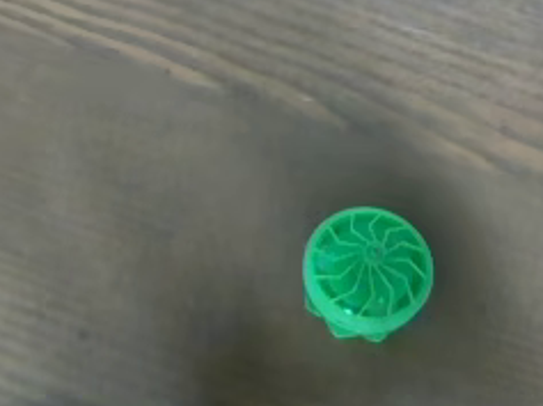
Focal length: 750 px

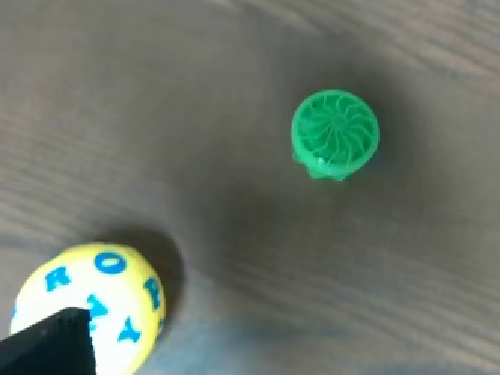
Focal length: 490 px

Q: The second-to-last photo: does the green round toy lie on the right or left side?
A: right
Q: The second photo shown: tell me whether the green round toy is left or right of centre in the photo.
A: right
